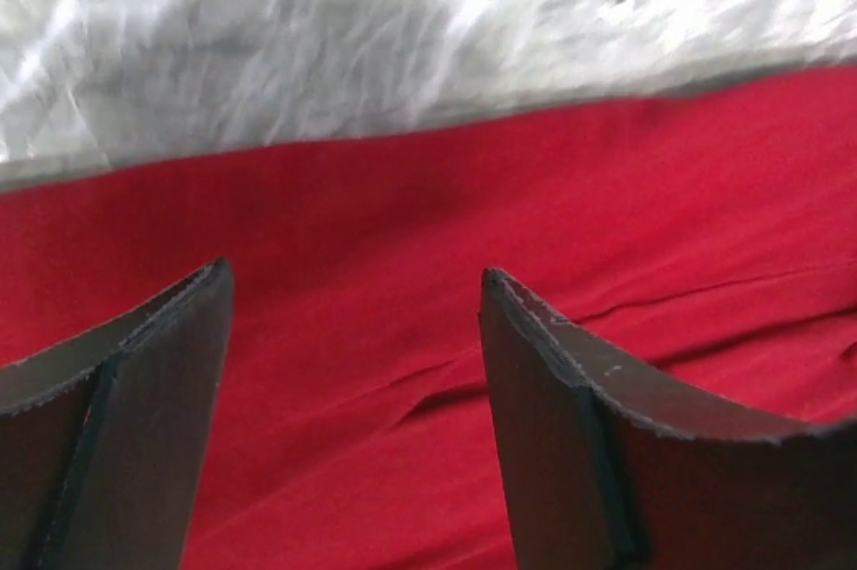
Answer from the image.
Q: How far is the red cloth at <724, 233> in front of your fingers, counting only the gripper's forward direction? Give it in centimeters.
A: Roughly 6.7 cm
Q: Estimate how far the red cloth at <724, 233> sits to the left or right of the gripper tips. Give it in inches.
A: 5.3 in to the right
